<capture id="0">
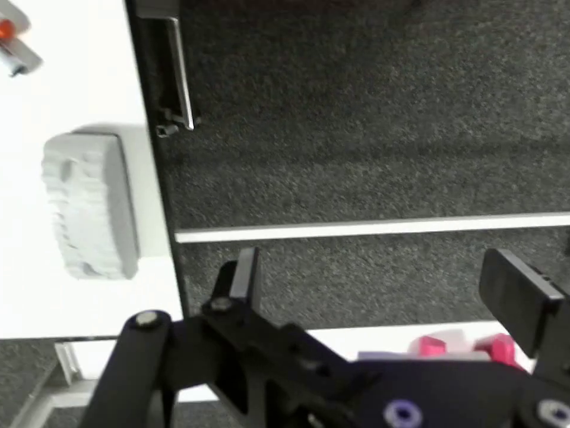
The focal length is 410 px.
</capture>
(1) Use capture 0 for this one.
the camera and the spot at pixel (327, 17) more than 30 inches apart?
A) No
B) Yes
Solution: B
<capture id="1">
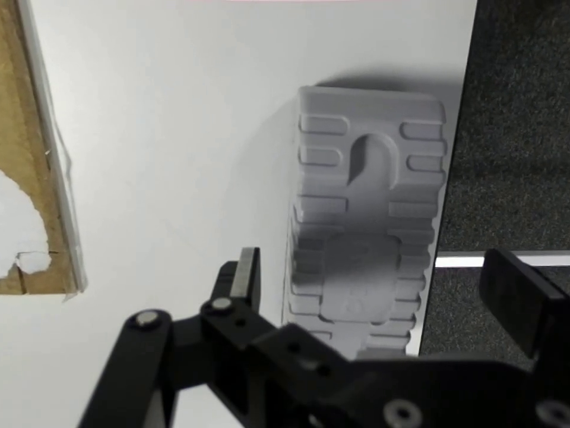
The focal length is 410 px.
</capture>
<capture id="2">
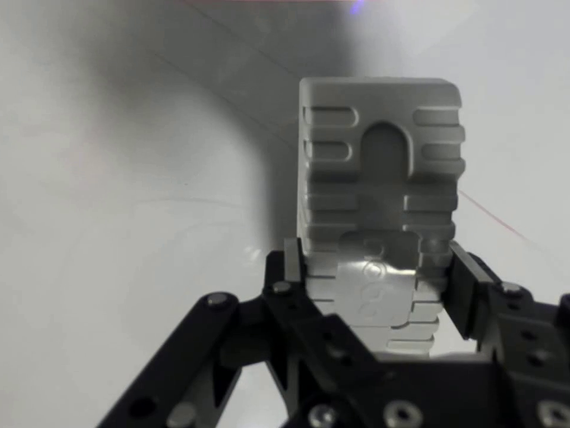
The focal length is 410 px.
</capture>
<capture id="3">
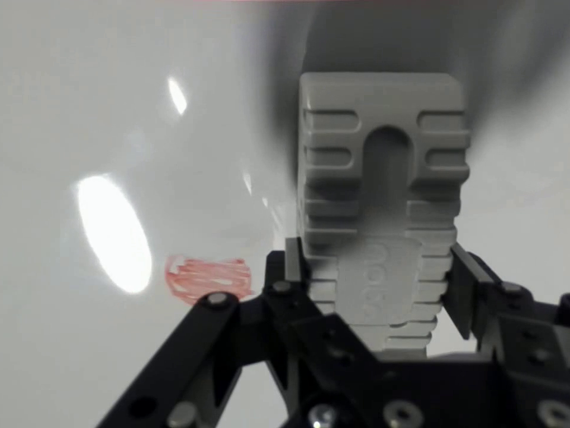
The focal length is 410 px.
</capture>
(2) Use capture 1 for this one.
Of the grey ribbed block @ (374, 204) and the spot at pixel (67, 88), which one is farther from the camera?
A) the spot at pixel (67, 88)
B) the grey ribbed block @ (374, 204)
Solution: A
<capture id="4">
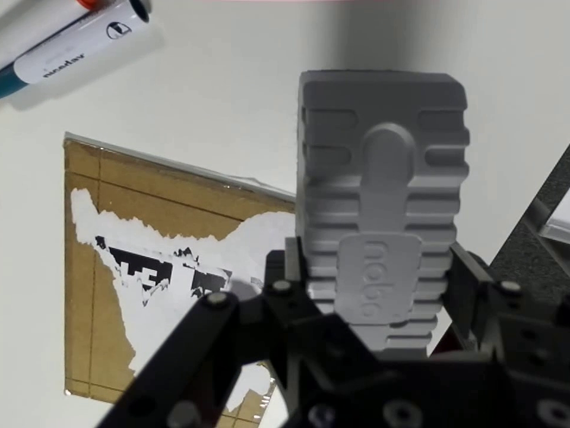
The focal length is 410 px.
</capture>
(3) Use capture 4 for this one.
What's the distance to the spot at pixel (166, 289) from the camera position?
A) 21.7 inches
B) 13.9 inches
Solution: B
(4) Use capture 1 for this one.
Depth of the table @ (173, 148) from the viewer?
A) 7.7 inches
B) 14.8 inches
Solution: A
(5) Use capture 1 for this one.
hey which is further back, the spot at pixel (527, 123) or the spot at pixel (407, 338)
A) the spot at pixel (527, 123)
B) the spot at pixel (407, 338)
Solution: A
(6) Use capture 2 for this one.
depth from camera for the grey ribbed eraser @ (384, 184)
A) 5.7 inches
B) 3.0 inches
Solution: A
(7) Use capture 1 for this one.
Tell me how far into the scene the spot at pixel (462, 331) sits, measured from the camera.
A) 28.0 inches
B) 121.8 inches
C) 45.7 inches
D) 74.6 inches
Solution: C
